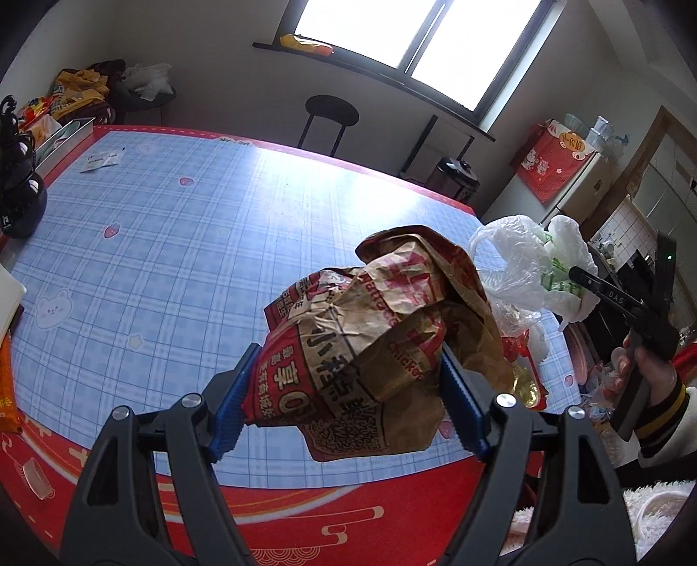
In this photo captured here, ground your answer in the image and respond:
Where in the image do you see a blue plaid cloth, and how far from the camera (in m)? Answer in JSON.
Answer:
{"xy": [174, 261], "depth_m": 0.279}

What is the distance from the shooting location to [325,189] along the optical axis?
1.657 feet

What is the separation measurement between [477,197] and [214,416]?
7.304 feet

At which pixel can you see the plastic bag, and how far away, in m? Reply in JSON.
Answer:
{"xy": [532, 270], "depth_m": 0.288}

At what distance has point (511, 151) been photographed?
61.83 inches

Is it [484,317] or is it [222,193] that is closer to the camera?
[484,317]

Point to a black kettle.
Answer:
(18, 196)

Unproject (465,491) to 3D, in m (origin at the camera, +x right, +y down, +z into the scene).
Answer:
(0.140, 0.255, 0.223)

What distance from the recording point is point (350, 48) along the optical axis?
40.05 inches

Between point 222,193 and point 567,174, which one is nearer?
point 222,193

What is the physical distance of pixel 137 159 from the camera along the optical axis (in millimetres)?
359

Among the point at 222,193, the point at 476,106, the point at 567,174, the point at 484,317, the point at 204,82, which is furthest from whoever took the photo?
the point at 476,106

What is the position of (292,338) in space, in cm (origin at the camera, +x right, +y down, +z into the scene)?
(-2.0, 2.1, 9.2)

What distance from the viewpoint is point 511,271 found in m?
0.306

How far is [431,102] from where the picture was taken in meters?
1.225

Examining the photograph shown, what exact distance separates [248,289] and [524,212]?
1.892 m

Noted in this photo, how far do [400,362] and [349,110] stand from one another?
4.007ft

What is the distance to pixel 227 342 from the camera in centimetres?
25.1

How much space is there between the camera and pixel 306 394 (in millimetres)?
79

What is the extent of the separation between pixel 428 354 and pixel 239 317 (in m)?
0.236
